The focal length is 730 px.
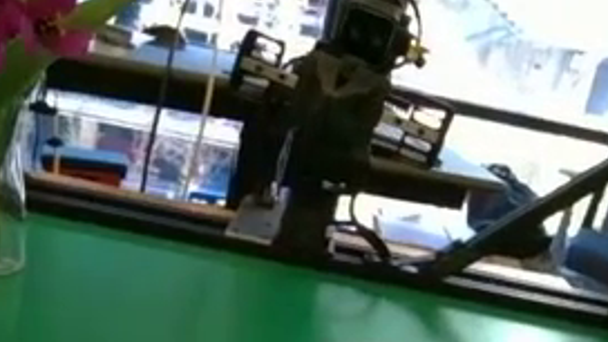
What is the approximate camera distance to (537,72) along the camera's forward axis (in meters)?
3.52

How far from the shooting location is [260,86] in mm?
603

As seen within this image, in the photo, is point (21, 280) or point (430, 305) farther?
point (430, 305)

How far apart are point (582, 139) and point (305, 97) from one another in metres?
3.26

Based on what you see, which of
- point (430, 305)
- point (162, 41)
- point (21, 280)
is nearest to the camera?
point (21, 280)

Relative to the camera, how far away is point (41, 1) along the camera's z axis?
0.793 ft

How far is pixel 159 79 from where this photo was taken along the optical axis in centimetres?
108.9

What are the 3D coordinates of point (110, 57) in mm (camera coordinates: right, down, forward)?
(-286, -165, 1093)

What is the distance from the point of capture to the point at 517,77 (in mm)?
3524

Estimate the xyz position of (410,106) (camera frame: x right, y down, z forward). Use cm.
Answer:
(8.6, -5.1, 59.9)

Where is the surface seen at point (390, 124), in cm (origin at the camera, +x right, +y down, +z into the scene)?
(7.0, -3.7, 59.8)

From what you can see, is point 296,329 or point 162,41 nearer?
point 296,329

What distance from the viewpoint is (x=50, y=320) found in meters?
0.52

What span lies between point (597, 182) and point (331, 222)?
27.3cm

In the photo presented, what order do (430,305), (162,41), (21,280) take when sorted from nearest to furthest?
(21,280) < (430,305) < (162,41)

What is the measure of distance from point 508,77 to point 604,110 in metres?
0.50

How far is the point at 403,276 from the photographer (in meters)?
0.77

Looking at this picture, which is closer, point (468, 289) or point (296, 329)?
point (296, 329)

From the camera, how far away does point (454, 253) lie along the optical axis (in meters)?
0.76

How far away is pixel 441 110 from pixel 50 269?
14.13 inches

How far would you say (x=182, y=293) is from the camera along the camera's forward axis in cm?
62.7

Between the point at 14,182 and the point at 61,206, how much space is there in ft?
0.59

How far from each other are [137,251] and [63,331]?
20.1 cm
